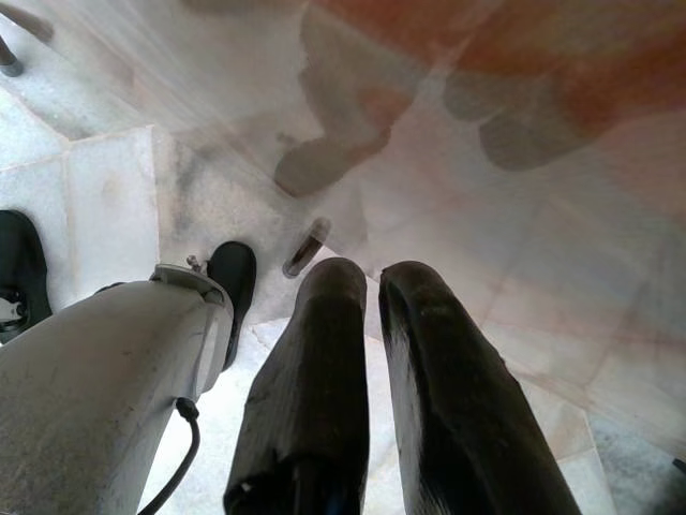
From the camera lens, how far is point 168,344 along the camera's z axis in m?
0.22

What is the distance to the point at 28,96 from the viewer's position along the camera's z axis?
23.95 inches

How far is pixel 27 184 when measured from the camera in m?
0.62

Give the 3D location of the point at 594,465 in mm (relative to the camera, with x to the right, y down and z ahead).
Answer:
(466, 394, 782)

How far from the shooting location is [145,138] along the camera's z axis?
631 millimetres

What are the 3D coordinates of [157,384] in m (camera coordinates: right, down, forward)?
(-0.082, 0.060, 0.190)

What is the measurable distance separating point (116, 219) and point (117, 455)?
1.839 ft

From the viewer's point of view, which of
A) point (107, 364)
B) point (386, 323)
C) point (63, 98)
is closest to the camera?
point (386, 323)

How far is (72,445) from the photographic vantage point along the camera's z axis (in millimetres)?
138

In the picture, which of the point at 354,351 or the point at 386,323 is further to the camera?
the point at 386,323

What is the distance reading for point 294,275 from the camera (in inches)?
26.32

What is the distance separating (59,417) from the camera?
0.477ft

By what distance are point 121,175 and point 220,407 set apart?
386mm

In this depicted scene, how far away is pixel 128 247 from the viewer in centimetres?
64.1

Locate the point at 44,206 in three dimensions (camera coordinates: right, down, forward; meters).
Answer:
(-0.430, -0.063, 0.623)

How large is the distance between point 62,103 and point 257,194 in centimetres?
30.1

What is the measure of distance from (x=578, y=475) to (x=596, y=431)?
0.09 meters

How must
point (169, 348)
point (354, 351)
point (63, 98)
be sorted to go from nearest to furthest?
point (354, 351) < point (169, 348) < point (63, 98)

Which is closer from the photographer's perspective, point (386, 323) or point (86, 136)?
point (386, 323)

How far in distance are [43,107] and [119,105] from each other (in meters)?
0.10

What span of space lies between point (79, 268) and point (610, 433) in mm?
946

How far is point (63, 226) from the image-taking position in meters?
0.63

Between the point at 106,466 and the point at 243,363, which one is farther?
the point at 243,363
